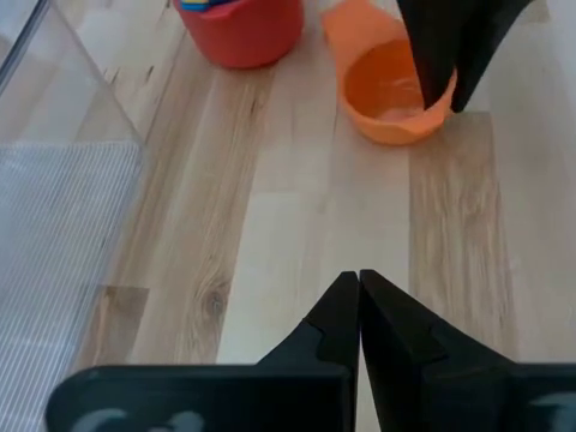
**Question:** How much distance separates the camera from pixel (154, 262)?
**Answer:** ~210 millimetres.

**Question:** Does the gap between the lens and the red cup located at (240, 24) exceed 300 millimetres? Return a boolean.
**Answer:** False

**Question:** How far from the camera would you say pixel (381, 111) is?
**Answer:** ~218 millimetres.

